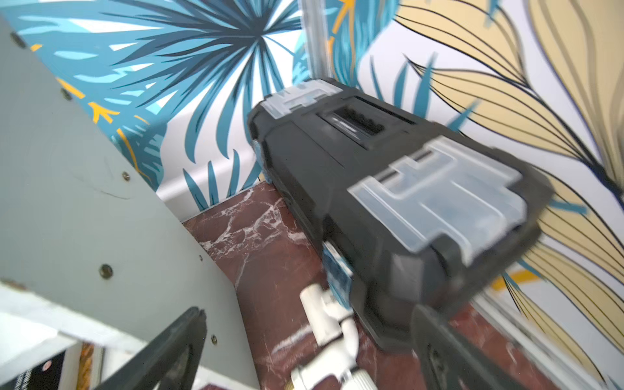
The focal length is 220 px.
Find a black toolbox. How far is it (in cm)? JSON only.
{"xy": [417, 207], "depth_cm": 18.9}
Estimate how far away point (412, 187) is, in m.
0.205
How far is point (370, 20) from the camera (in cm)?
33.2
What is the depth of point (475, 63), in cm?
23.2
